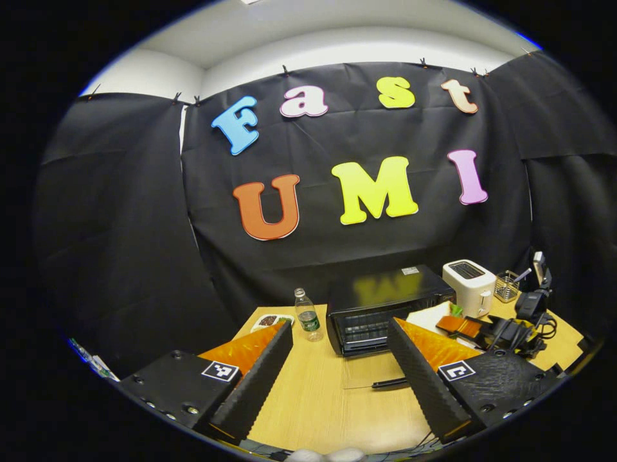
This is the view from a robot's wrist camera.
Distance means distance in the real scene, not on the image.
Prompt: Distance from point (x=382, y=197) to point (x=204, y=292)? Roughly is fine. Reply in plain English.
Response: About 0.93 meters, straight-line.

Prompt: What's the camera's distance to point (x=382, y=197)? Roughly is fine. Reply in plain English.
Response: Its depth is about 0.78 meters.

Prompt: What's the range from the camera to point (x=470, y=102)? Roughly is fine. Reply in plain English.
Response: It's 0.58 meters away.

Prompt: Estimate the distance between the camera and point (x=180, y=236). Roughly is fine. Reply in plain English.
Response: Roughly 0.80 meters from the viewpoint.

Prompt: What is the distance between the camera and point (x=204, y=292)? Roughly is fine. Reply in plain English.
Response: Maybe 0.84 meters.

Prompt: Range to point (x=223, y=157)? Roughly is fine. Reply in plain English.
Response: Approximately 0.86 meters.

